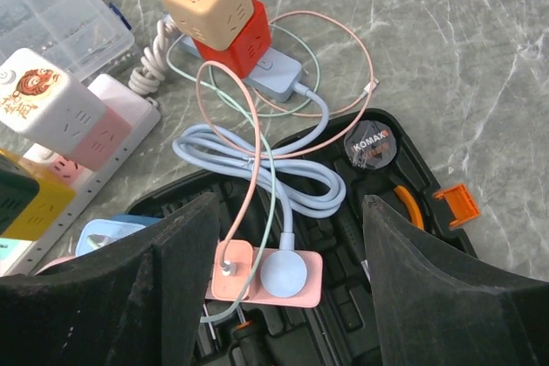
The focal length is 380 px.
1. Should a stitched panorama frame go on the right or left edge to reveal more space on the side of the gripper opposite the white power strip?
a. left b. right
b
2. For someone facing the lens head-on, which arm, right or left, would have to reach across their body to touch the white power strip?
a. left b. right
a
